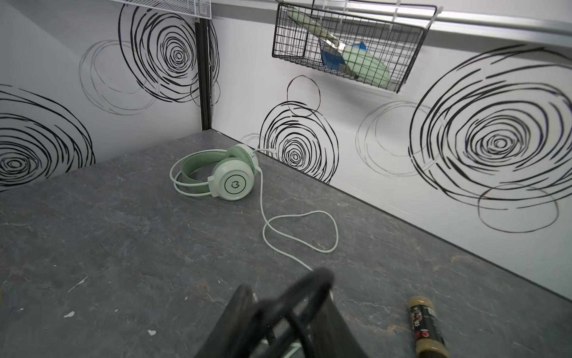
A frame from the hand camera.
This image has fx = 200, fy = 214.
### The small brown bottle is where the mint-green headphones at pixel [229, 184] has to end up. Which way does it move, left or right?
Right.

### Down or up in the picture: which way must the small brown bottle go to end up at the mint-green headphones?
Up.

### Would a robot that picked up the small brown bottle and carried it to the mint-green headphones need to move it farther from the camera or closer to the camera?
Farther.

